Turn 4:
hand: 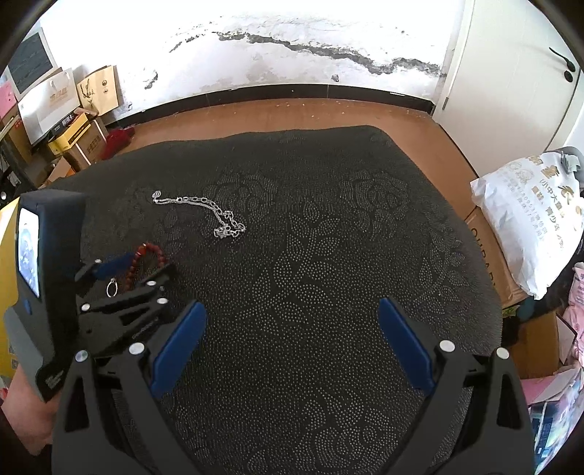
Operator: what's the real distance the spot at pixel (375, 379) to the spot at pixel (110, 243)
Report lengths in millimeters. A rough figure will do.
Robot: Around 333 millimeters.
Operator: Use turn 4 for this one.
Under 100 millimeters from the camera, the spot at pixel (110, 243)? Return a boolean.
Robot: false
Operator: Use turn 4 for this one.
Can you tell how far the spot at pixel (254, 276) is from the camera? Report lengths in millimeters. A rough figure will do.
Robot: I'd say 202 millimeters.
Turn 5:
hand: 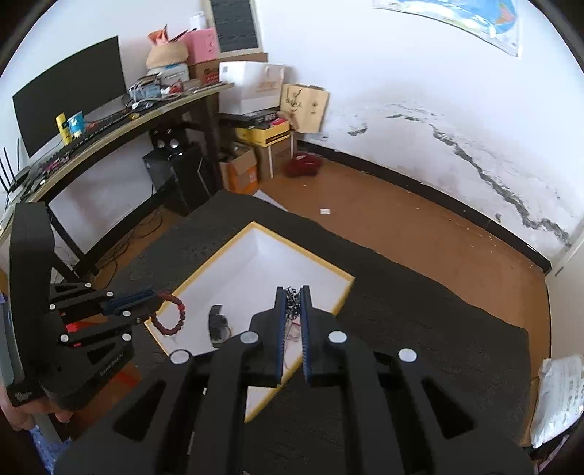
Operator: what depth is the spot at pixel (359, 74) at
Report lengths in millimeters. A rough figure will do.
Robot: It's about 1114 millimeters away.
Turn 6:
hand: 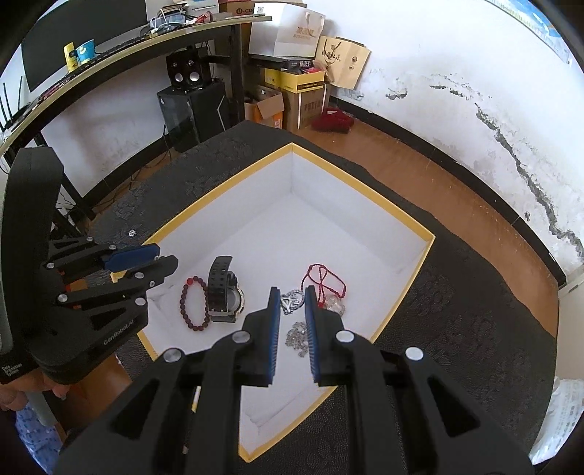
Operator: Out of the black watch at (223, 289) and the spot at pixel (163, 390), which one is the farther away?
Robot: I think the black watch at (223, 289).
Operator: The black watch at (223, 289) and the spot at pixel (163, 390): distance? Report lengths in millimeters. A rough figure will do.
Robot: 194 millimeters or so.
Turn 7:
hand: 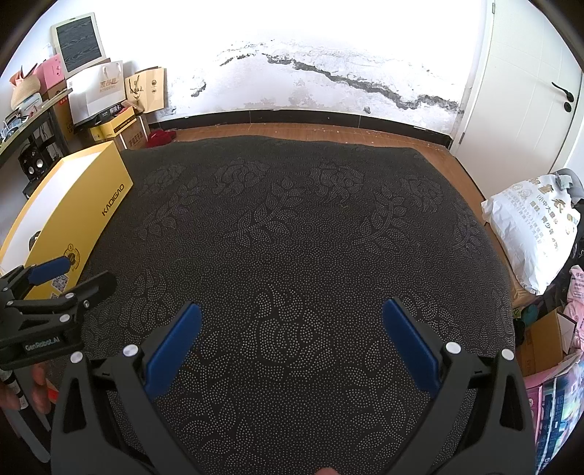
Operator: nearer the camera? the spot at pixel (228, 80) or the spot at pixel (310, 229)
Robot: the spot at pixel (310, 229)
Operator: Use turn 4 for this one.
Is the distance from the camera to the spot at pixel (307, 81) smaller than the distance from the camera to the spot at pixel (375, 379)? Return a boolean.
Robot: false
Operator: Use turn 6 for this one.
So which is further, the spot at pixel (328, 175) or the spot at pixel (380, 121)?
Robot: That would be the spot at pixel (380, 121).
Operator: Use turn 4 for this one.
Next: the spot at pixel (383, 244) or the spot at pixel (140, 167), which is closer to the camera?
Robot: The spot at pixel (383, 244), I think.
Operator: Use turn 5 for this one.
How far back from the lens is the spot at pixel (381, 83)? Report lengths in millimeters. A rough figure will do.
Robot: That's 1077 millimeters.
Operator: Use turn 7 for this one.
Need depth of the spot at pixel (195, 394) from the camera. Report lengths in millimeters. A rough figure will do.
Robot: About 164 millimeters.
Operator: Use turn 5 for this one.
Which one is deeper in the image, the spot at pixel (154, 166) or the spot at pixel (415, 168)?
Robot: The spot at pixel (415, 168), I'd say.
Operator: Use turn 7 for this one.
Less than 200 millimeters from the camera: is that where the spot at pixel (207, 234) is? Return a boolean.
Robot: false
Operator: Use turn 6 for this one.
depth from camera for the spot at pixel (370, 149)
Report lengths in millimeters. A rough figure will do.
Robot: Estimated at 1241 millimeters.
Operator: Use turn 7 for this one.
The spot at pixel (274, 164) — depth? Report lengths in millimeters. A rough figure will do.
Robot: Looks like 378 millimeters.
